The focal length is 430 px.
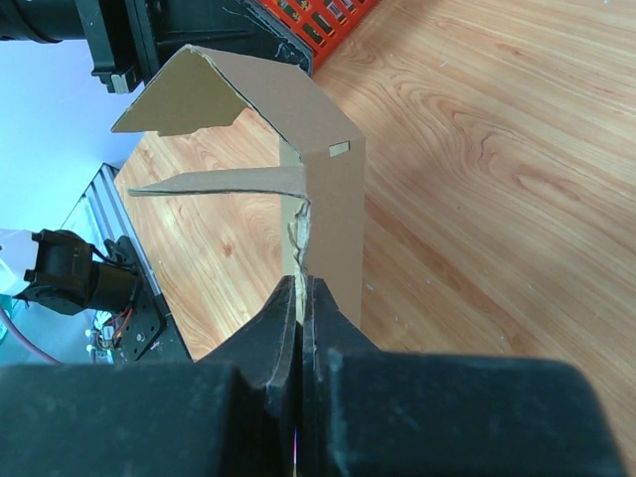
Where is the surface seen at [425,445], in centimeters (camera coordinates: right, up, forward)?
(0.8, -1.5, 3.1)

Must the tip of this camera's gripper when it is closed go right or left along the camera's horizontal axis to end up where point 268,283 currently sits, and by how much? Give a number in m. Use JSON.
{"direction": "left", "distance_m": 0.040}

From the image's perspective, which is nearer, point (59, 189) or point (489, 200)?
point (489, 200)

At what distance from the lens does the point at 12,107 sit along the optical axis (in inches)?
25.30

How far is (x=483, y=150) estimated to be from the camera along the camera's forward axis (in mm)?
354

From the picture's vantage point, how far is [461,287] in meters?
0.332

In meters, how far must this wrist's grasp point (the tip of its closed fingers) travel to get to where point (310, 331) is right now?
0.057

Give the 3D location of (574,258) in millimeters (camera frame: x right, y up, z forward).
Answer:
(173, -14, 293)

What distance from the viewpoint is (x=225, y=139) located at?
57.2 centimetres

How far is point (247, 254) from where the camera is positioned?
48.1cm

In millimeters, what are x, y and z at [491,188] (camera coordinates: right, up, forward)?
(137, 40, 341)

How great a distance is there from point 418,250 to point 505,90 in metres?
0.151

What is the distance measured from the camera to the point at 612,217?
28.8 centimetres

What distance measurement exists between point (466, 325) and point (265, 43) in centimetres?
23.9

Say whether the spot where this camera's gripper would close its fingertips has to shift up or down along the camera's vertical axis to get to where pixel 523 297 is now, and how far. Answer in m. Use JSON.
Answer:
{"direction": "down", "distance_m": 0.024}

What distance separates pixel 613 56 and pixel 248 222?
14.36 inches

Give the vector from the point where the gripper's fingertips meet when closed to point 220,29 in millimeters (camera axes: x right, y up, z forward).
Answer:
(-37, 121, 59)

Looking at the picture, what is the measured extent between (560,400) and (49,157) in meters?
0.853

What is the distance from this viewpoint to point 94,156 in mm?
758

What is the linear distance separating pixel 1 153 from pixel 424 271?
70.6 centimetres

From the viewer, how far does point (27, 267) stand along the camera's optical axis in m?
0.447

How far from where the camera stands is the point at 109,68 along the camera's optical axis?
0.625 feet

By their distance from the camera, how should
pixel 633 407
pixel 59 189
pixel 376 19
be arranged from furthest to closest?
pixel 59 189 → pixel 376 19 → pixel 633 407

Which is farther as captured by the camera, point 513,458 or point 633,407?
point 633,407

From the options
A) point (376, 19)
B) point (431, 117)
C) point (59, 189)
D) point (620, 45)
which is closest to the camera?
point (620, 45)

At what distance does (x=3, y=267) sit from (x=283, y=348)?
18.76 inches

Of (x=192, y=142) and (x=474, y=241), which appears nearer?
(x=474, y=241)
